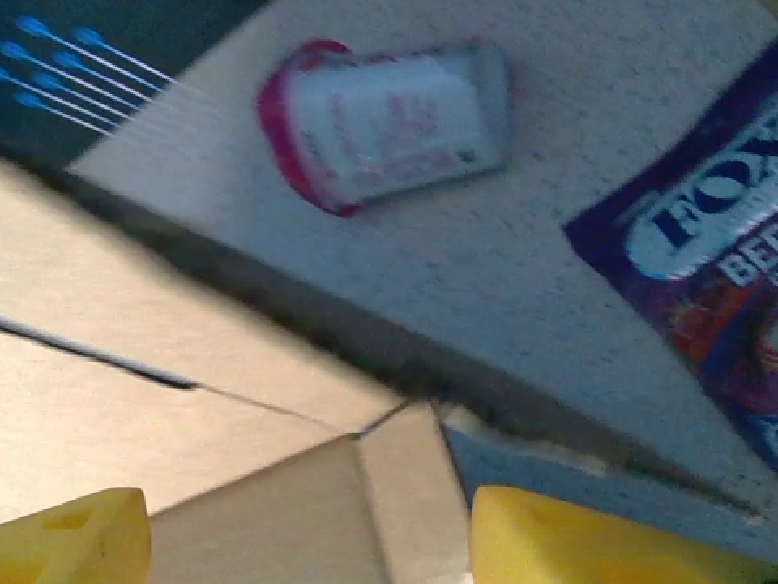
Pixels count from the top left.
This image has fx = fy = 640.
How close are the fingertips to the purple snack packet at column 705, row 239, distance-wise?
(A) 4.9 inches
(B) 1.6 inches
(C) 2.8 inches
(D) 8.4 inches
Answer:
D
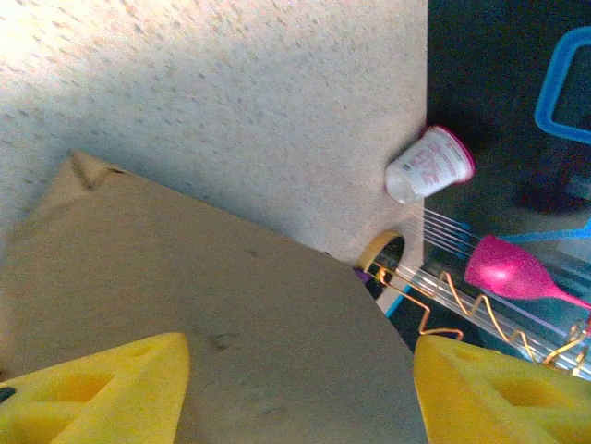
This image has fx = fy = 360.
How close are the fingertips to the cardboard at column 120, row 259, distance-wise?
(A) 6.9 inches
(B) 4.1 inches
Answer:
B
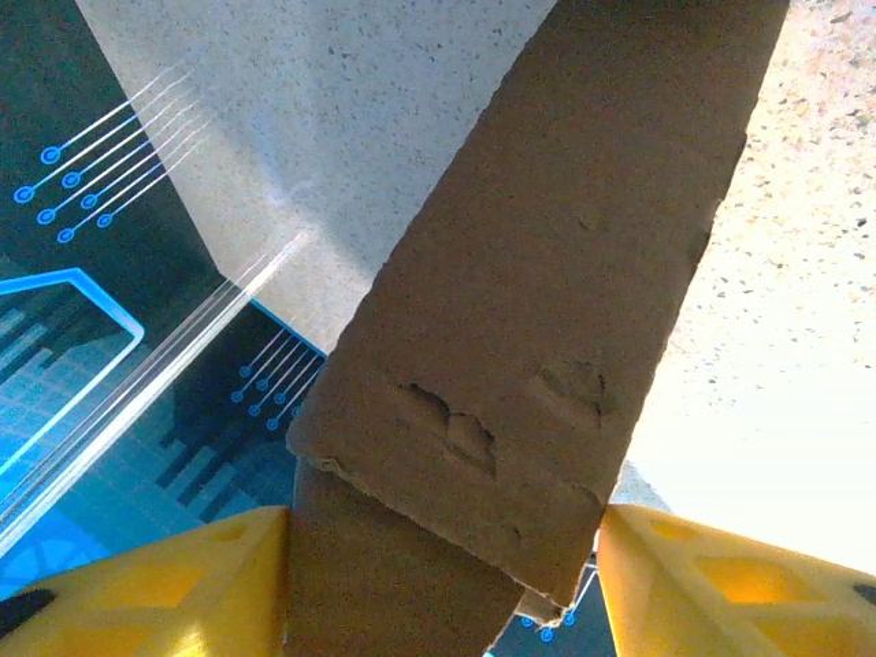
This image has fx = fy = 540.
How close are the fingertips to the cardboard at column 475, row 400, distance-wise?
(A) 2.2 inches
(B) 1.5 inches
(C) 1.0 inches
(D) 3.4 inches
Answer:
C
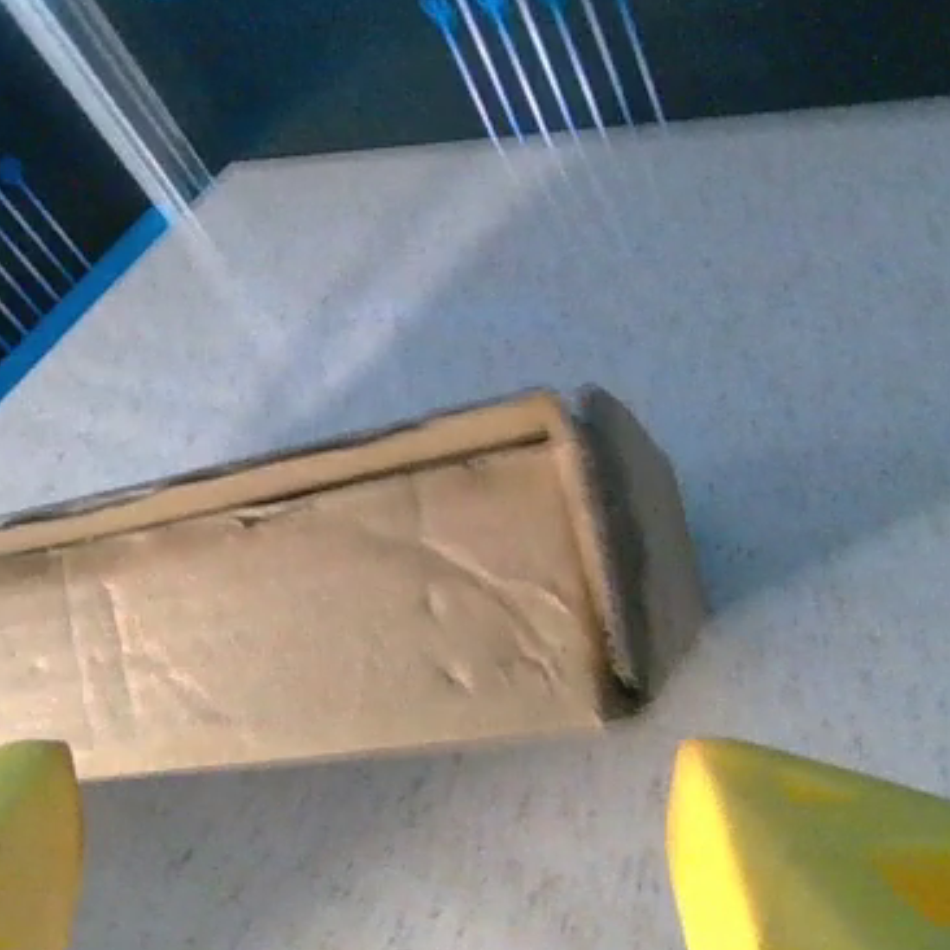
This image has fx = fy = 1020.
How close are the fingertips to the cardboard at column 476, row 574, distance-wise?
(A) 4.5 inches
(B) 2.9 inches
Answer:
B
